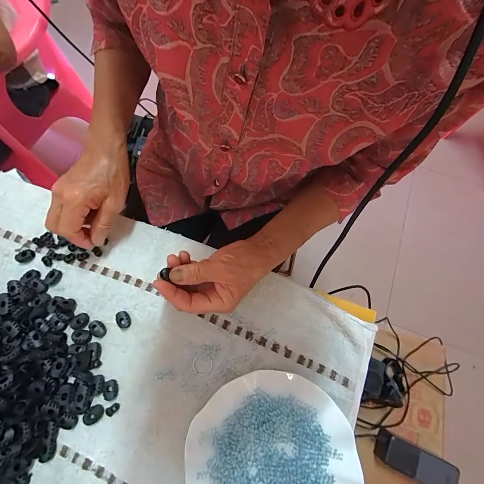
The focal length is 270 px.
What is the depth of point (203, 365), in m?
0.34
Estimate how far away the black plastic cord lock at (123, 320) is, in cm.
35.3
